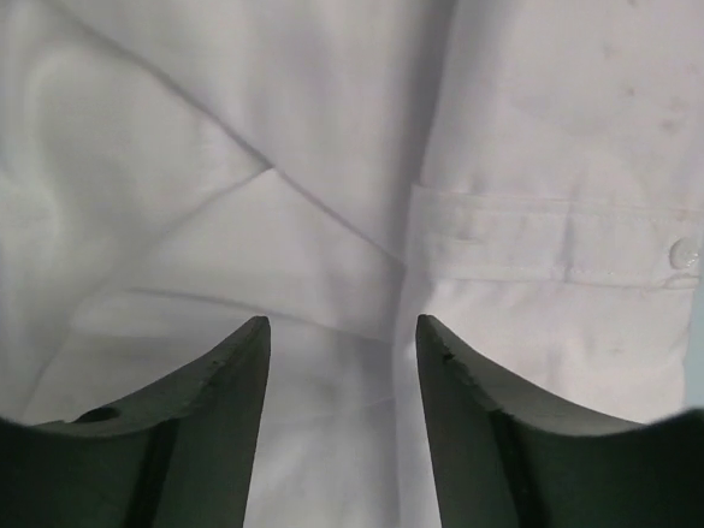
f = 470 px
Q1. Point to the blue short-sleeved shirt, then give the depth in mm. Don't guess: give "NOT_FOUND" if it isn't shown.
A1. NOT_FOUND

Q2. What is the distance between the camera and the white shirt @ x=319, y=184? In mm, please. Don't guess: give "NOT_FOUND" if it isn't shown.
A2. about 164 millimeters

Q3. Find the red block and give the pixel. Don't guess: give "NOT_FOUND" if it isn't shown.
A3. NOT_FOUND

Q4. I want to know how far the point at x=419, y=181 is from the point at x=202, y=440. In mm, please.
A4. about 115 millimeters

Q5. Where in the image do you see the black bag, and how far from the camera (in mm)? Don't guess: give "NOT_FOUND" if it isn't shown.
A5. NOT_FOUND

Q6. Estimate depth: the point at x=433, y=496. In mm, please.
A6. about 186 millimeters

